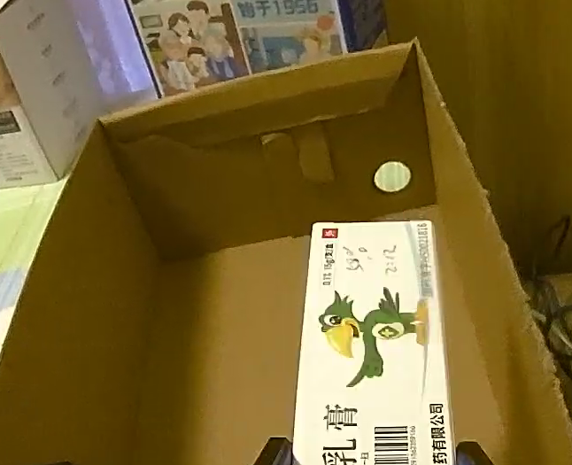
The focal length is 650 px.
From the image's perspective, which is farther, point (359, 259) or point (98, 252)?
point (98, 252)

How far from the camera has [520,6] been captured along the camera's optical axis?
2.248 ft

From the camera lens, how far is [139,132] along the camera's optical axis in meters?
0.42

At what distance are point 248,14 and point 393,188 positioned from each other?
0.23m

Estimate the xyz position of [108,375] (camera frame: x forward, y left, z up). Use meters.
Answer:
(0.361, 0.102, -0.079)

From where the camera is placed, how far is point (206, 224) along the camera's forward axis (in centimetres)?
47.4

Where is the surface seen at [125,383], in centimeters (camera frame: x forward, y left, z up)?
(37.9, 9.6, -8.7)

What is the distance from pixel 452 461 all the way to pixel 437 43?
2.162 feet

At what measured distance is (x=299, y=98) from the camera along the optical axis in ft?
1.35

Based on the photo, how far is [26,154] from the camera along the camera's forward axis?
62.8 centimetres

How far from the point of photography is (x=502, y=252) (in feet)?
0.78

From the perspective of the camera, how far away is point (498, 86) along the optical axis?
74.9 centimetres

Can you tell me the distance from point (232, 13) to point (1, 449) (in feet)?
1.44

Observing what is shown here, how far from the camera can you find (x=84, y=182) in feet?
1.28

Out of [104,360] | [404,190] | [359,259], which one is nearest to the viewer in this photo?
[359,259]

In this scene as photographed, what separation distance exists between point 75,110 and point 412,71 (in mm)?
408

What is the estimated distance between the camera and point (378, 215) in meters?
0.47

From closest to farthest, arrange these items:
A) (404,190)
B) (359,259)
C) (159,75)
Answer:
(359,259) < (404,190) < (159,75)

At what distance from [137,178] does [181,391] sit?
0.15 meters

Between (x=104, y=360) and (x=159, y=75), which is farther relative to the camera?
(x=159, y=75)

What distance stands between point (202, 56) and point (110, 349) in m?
0.34

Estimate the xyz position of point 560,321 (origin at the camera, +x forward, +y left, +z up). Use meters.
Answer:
(0.758, -0.333, -0.105)
